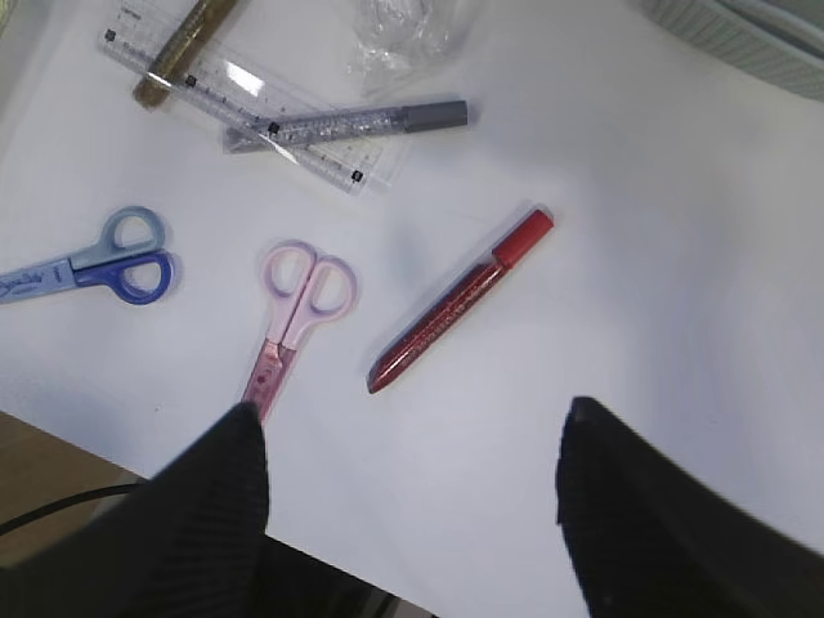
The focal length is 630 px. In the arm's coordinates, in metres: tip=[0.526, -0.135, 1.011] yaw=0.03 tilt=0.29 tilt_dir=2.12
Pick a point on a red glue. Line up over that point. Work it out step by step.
Red glue: pixel (456, 301)
Going straight down, the gripper lands at: (461, 262)
Error right in the picture ~ -0.002 m
Error up in the picture ~ -0.019 m
Picture right, in the arm's axes = (cos(yaw), sin(yaw)) = (cos(0.03), sin(0.03)) = (1.000, 0.030)
Picture up, in the arm's axes = (-sin(yaw), cos(yaw)) = (-0.030, 1.000)
Move = error right * picture right + error up * picture up = -0.002 * (1.000, 0.030) + (-0.019) * (-0.030, 1.000) = (-0.001, -0.019) m
New position = tip + move = (0.526, -0.135) + (-0.001, -0.019) = (0.525, -0.154) m
Distance to move = sqrt((-0.001)**2 + (-0.019)**2) = 0.019 m
Lined up to begin with (within 0.02 m)? 0.019 < 0.02, so yes
